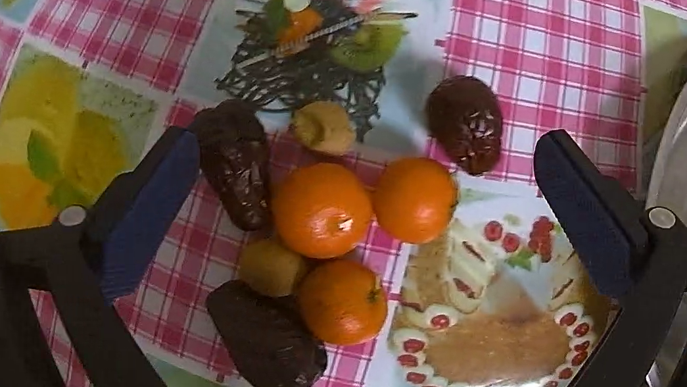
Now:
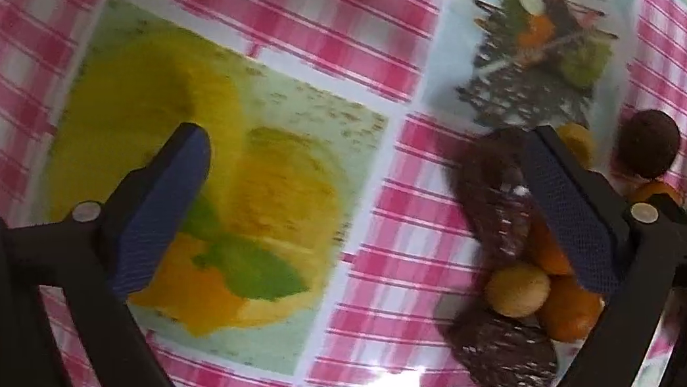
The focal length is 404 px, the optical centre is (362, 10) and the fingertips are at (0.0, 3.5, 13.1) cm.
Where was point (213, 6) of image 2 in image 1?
[69, 41]
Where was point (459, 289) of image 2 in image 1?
[220, 257]
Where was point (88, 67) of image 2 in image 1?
[11, 83]
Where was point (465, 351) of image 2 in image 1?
[222, 322]
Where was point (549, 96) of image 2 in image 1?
[319, 82]
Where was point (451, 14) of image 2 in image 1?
[214, 24]
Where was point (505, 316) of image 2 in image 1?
[258, 293]
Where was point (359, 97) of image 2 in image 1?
[142, 90]
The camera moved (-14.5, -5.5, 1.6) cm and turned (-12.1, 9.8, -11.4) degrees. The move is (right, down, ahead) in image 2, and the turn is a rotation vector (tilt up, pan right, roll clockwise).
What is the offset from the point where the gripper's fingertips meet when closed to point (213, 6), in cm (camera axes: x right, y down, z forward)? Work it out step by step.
Match in image 1: (69, 41)
Lens distortion: too large to triangulate
Depth ≈ 14.0 cm
Right of the camera ≈ -5.4 cm
Down from the camera ≈ -0.2 cm
Offset = (right, down, depth) − fingertips = (-5.4, -0.2, 14.0) − (0.0, 3.5, 13.1) = (-5.4, -3.7, 0.9) cm
Between the fingers? no
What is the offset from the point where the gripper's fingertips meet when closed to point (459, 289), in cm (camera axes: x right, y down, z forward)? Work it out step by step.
Match in image 1: (220, 257)
Lens distortion: too large to triangulate
Depth ≈ 13.6 cm
Right of the camera ≈ 4.0 cm
Down from the camera ≈ 11.6 cm
Offset = (right, down, depth) − fingertips = (4.0, 11.6, 13.6) − (0.0, 3.5, 13.1) = (4.0, 8.1, 0.5) cm
Between the fingers? no
